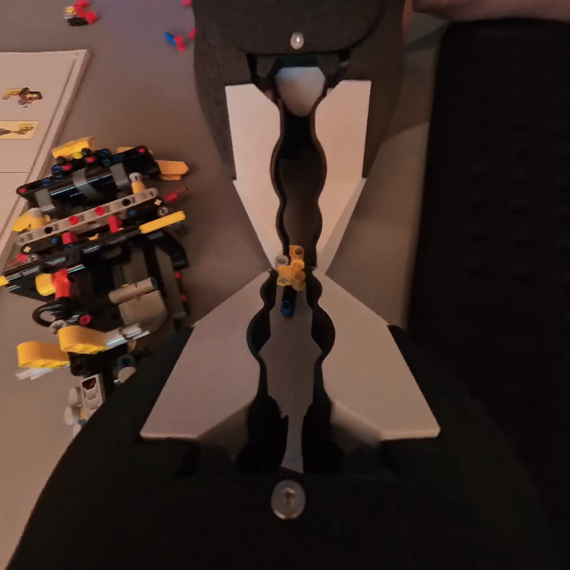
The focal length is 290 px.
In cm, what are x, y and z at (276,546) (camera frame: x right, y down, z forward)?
(-0.1, 4.0, 4.3)

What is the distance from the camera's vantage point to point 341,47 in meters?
0.127

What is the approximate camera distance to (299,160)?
0.711 ft

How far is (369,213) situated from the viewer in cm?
19.7

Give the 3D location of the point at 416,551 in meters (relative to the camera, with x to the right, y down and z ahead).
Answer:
(0.020, 0.040, 0.041)

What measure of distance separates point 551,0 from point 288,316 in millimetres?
276

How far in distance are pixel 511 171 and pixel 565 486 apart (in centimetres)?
16.8

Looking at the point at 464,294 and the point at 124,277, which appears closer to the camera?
the point at 464,294

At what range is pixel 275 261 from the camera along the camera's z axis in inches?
6.26

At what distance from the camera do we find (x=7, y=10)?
309 mm

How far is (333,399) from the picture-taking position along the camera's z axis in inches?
2.73

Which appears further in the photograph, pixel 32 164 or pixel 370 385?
pixel 32 164

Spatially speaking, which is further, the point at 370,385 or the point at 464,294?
the point at 464,294

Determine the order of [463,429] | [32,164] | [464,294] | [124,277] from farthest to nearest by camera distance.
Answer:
[32,164]
[124,277]
[464,294]
[463,429]

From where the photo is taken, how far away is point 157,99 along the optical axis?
0.819ft

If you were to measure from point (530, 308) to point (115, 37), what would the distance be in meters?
0.392

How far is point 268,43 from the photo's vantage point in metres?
0.129

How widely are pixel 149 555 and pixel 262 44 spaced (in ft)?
0.551

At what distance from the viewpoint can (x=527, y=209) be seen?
16.5 centimetres

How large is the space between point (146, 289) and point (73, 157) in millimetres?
115

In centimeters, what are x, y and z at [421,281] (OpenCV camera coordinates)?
(8.0, -0.1, 16.7)

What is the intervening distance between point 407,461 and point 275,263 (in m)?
0.129

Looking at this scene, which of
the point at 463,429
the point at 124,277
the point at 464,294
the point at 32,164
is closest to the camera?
the point at 463,429
